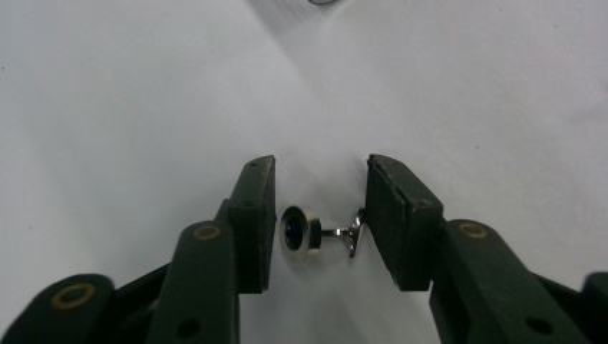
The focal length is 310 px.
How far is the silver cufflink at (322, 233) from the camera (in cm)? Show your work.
Real size ≈ 2.8 cm
Opposite edges: (280, 233), (360, 233)
Size in pixels = 360 − 280 = 80 px
Depth = focal length × real size / size in pixels = 310 × 2.8 / 80 = 10.8 cm
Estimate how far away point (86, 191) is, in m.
0.116
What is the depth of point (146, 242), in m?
0.113
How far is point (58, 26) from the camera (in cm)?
12.4
